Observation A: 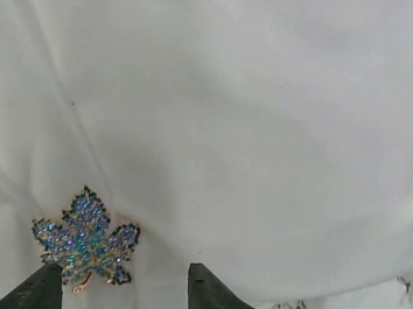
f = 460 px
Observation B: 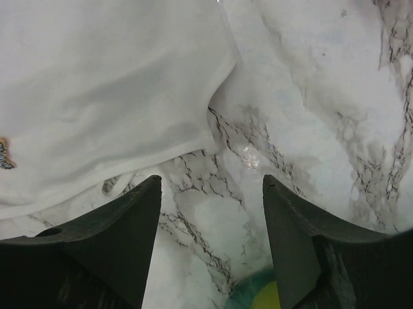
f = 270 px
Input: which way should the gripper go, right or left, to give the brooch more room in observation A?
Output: right
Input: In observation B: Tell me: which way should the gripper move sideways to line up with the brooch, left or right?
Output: left
